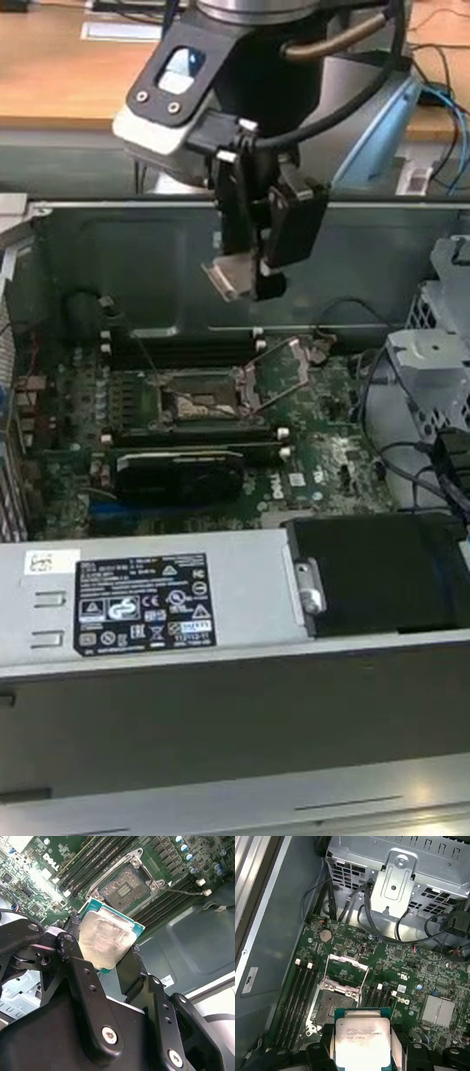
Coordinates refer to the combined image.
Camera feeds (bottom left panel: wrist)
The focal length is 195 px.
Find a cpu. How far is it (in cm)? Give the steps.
Location: (107, 938)
Edges: (80, 924), (127, 951)
Span in pixels = sqrt((127 - 80)^2 + (951 - 924)^2) = 54 px
Actual span: about 4.2 cm
Distance = focal length * actual span / span in pixels = 195 * 4.2 / 54 = 15.2 cm
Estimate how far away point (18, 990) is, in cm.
30.1
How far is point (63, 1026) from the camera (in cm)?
6.5
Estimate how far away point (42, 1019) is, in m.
0.063
